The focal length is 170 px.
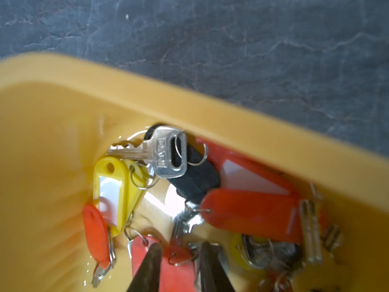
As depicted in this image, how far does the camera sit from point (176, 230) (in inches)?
4.02

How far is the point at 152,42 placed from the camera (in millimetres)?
95

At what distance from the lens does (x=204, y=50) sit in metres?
0.090

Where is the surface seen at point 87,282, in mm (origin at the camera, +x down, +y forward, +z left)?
(97, 127, 82)

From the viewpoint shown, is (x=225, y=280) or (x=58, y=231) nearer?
(x=225, y=280)

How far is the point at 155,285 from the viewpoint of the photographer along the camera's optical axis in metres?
0.069

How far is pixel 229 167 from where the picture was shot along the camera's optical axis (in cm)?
8.4

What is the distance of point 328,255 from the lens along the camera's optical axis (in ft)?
0.257

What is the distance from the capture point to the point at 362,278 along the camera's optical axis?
0.079 meters

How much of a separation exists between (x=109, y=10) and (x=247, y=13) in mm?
78

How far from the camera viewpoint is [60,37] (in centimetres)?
10.9

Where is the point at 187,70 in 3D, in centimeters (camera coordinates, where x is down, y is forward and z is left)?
(-3.7, 9.3, 0.4)

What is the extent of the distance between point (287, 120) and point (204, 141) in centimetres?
4.0

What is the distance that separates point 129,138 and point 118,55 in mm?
47

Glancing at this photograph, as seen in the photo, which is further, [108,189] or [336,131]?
[108,189]

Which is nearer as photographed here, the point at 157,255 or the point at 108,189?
the point at 157,255
